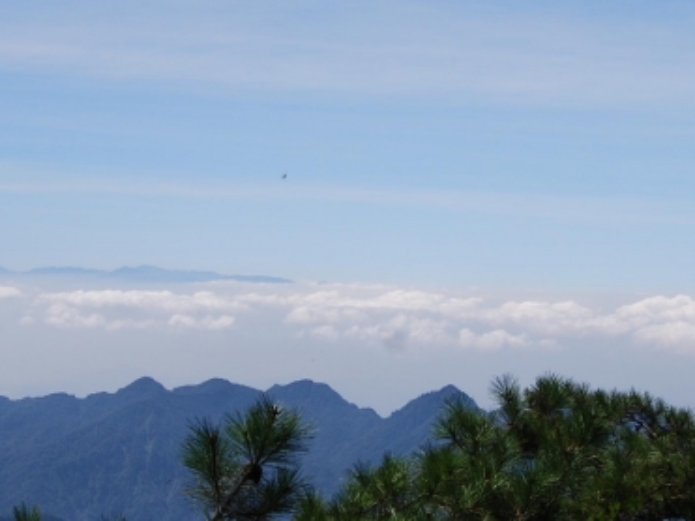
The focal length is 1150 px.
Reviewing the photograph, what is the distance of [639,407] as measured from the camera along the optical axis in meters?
10.6

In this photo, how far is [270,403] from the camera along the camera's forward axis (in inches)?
246

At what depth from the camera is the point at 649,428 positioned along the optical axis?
1039 cm

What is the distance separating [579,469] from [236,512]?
10.7 feet

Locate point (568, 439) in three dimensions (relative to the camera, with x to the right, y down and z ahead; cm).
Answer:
(173, 138, 926)

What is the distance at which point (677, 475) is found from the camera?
9228mm

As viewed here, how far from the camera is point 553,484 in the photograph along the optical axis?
7995mm

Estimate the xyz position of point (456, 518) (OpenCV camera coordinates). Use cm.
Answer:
(70, 163, 764)

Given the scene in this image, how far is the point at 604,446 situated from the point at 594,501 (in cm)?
90

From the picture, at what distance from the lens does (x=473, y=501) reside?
756cm

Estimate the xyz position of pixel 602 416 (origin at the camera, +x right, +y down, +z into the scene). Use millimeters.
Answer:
(2202, 1326, 10208)

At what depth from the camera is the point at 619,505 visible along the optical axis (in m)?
8.70

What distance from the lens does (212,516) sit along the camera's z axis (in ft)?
21.7

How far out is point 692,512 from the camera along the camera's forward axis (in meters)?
9.12
